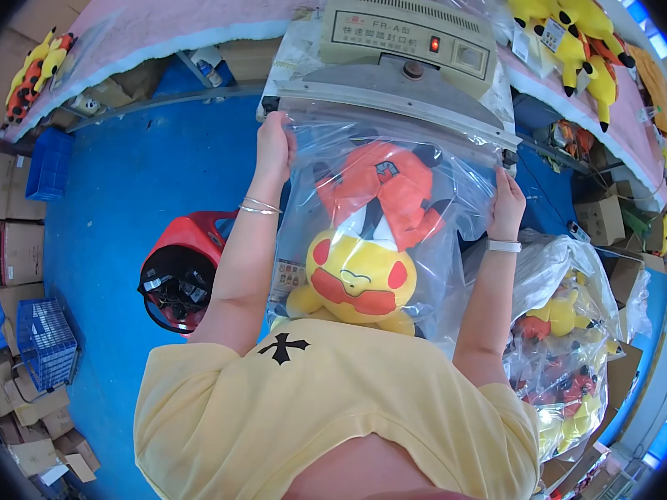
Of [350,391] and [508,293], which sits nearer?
[350,391]

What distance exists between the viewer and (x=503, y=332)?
326 millimetres

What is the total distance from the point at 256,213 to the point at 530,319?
3.110ft

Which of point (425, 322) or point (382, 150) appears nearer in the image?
point (382, 150)

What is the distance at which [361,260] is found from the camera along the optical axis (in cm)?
32.7

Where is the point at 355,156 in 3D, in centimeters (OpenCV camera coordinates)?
(2.9, -12.4, 32.2)

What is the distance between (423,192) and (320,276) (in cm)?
18.0

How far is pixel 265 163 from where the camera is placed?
32.7 cm

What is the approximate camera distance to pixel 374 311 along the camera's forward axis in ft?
1.12

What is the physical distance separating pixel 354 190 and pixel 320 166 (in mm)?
81

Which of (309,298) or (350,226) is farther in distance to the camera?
(309,298)

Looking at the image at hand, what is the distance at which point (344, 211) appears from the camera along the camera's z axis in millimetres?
336

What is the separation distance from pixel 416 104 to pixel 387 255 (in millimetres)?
221

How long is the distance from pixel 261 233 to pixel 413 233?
206 mm

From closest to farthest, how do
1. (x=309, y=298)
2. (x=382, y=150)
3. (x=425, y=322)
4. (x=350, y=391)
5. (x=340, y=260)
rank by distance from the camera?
1. (x=350, y=391)
2. (x=382, y=150)
3. (x=340, y=260)
4. (x=309, y=298)
5. (x=425, y=322)

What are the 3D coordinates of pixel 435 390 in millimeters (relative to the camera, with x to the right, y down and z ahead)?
(100, 137, 208)

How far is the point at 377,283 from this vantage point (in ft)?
1.07

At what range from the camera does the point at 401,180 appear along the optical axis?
29.9 cm

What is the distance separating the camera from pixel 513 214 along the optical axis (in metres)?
0.32

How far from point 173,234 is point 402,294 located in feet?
2.03

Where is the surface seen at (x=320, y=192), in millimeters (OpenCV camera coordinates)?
(-19, -84, 370)

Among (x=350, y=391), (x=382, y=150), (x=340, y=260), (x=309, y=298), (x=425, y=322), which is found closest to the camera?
(x=350, y=391)

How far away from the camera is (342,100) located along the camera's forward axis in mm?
332
